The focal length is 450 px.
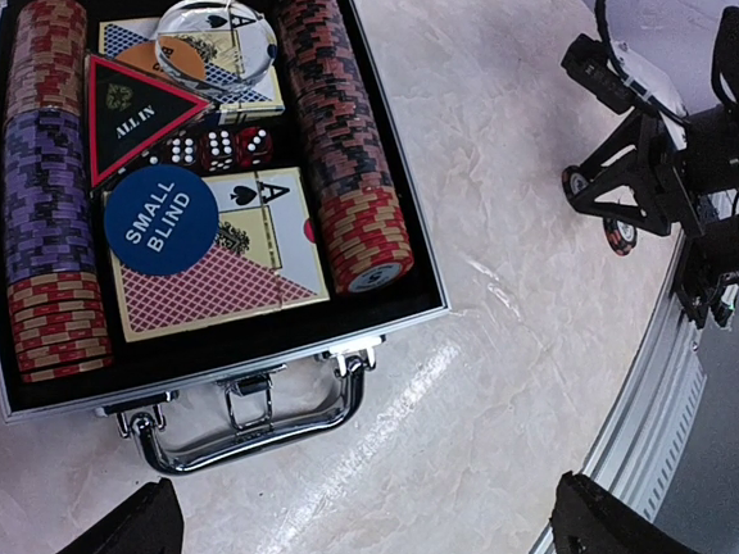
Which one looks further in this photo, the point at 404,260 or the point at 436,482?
the point at 436,482

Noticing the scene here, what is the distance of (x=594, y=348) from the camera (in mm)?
313

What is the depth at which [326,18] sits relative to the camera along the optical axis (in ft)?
0.694

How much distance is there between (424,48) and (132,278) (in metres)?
0.255

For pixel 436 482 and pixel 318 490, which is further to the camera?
pixel 436 482

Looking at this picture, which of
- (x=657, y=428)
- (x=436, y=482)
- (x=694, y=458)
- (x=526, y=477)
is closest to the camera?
(x=436, y=482)

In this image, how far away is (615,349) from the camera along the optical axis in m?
0.325

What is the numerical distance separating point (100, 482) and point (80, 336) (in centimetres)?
7.5

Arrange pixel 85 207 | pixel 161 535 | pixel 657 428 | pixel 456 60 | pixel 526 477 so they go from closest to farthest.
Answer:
pixel 161 535 < pixel 85 207 < pixel 526 477 < pixel 456 60 < pixel 657 428

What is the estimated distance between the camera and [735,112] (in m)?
0.206

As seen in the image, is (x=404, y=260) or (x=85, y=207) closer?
(x=85, y=207)

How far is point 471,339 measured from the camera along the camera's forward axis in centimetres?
26.2

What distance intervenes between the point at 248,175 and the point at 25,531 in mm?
196

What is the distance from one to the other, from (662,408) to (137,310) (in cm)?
41.7

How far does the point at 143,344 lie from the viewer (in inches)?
6.40

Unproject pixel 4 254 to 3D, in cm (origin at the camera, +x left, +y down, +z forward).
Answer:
(13.9, -0.9, 13.4)

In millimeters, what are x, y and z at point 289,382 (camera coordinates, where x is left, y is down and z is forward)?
(38, 50, 209)

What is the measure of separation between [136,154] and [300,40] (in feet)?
0.338

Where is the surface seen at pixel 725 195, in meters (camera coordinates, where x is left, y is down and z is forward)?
(-0.536, -0.125, 0.529)

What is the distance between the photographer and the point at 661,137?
0.798 feet

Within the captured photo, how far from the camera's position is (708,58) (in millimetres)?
441

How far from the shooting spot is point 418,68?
29.3 centimetres

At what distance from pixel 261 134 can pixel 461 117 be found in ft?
0.506
